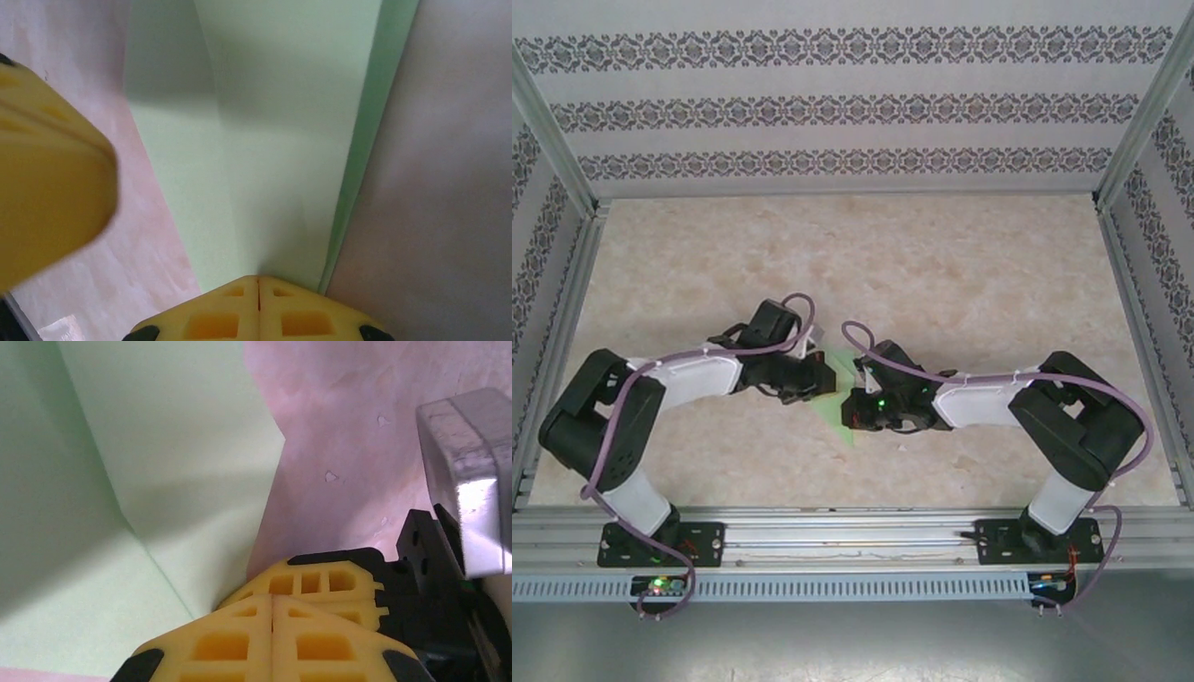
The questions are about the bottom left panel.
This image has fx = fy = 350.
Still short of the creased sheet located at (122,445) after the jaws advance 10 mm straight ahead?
yes
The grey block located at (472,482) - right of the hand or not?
yes
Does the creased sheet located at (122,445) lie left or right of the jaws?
Hmm, left.
